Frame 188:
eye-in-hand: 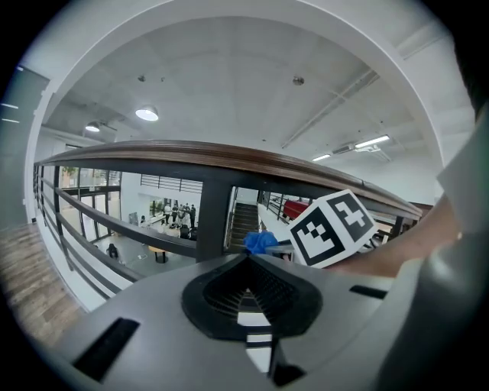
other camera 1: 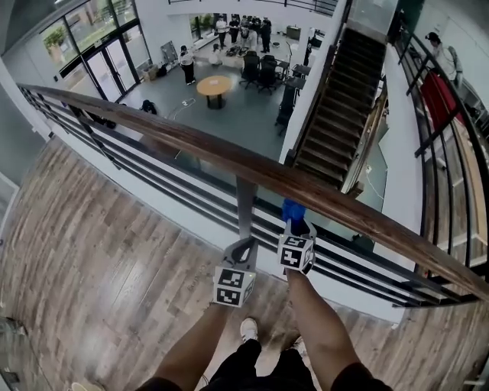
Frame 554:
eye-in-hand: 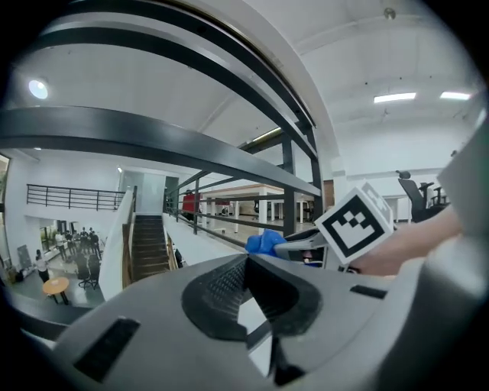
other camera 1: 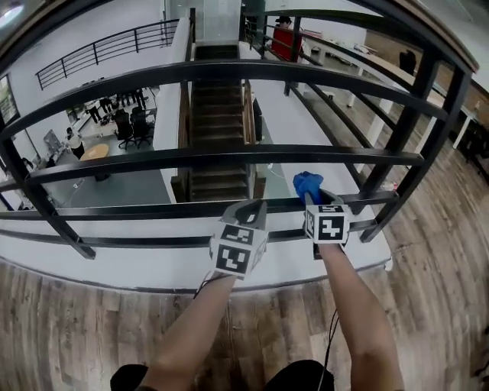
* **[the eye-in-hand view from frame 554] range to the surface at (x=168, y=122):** 3.26 metres
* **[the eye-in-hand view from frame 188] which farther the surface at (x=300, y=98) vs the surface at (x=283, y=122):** The surface at (x=283, y=122)
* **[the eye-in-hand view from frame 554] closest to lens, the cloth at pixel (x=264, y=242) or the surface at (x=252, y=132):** The cloth at pixel (x=264, y=242)
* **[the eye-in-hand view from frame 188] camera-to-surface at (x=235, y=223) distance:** 4.96 metres
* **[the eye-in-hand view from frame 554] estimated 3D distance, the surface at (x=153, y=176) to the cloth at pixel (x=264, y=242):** 7.60 metres
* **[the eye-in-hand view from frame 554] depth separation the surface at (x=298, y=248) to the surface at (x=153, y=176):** 5.37 metres
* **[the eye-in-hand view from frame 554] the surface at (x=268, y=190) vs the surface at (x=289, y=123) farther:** The surface at (x=268, y=190)
